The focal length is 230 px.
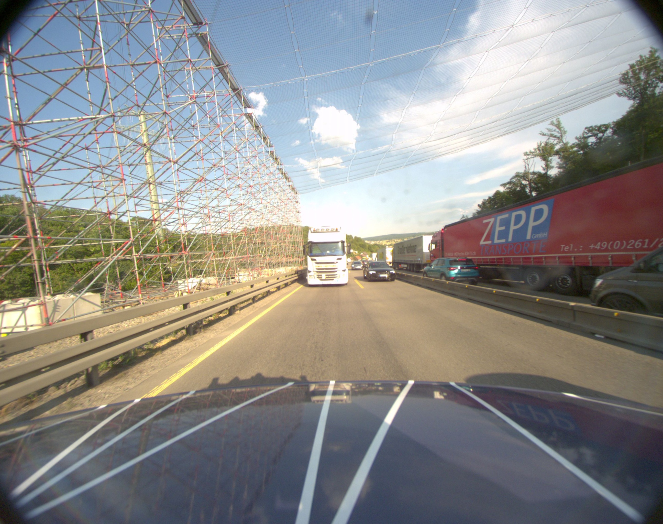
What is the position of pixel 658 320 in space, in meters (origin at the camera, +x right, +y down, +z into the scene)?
(5.67, 0.97, 4.06)

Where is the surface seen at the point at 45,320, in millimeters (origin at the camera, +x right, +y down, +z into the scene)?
(-7426, 1454, 6024)

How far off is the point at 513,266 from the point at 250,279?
19.2 meters

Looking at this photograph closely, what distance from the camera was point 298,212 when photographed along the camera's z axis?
48711mm

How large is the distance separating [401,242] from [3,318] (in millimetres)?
32565

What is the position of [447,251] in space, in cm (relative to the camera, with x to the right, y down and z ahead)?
(858, -101, 1742)

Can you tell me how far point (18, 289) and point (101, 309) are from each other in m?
50.7

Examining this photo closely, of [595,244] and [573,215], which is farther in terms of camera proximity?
[573,215]

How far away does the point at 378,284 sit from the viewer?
1522 centimetres

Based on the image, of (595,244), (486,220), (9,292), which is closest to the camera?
(595,244)

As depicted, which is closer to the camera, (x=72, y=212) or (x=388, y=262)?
(x=72, y=212)

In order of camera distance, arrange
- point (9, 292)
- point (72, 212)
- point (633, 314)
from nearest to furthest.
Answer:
point (633, 314)
point (72, 212)
point (9, 292)

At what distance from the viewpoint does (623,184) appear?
6.78 meters

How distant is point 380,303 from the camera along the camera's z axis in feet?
29.0

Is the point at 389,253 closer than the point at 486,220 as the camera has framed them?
No

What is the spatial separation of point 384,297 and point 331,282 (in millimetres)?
4011

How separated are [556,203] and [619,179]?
1978mm

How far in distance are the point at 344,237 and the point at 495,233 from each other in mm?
8894

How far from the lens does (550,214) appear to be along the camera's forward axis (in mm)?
9095

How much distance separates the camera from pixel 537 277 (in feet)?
32.6

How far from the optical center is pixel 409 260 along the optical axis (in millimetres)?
28589

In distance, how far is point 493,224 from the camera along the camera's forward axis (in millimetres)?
12356

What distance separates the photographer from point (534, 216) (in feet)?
32.2
